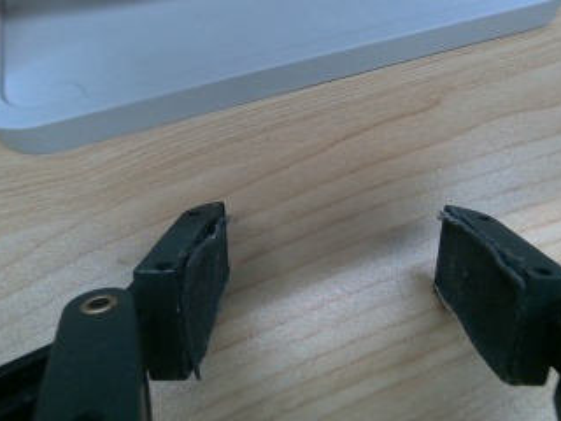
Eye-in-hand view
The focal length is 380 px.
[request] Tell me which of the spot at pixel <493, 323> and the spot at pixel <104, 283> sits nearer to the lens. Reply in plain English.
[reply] Should be the spot at pixel <493, 323>.
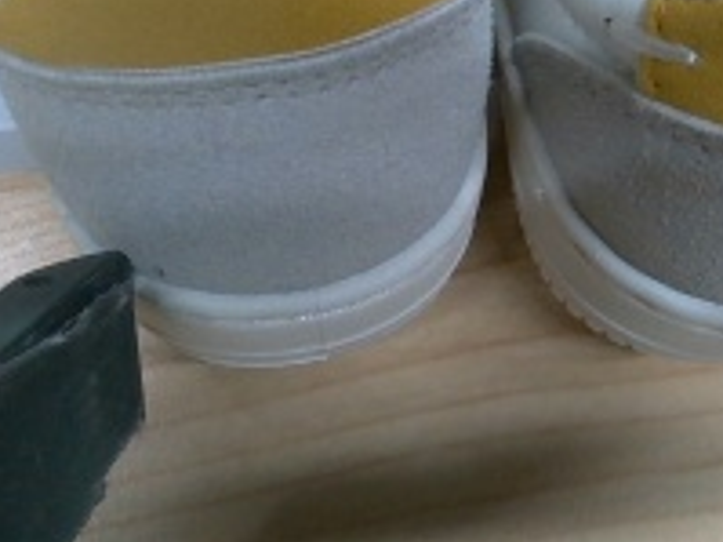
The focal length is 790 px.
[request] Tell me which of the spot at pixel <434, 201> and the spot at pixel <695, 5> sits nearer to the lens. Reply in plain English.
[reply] Should be the spot at pixel <695, 5>.
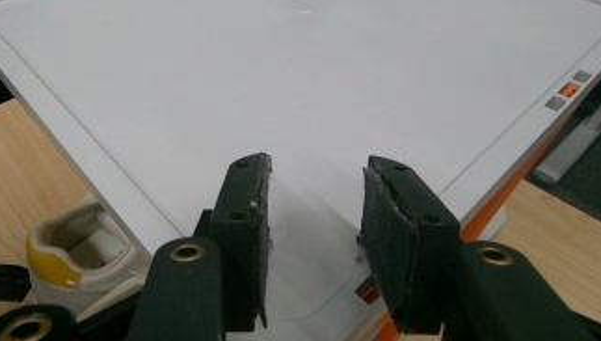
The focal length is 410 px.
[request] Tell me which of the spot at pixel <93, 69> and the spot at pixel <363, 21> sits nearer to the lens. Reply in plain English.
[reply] Should be the spot at pixel <93, 69>.
